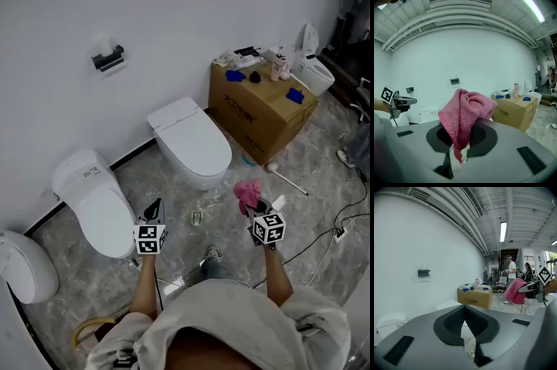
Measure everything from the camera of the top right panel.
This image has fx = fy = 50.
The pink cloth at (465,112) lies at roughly 82 millimeters from the camera.
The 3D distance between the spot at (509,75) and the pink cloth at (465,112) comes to 1730 millimeters.
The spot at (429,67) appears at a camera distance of 970 millimeters.
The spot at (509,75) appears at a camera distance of 1228 millimeters.
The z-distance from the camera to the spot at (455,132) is 64 millimeters.
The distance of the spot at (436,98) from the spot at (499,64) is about 1717 millimeters.
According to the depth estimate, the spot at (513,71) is 1230 millimeters from the camera.
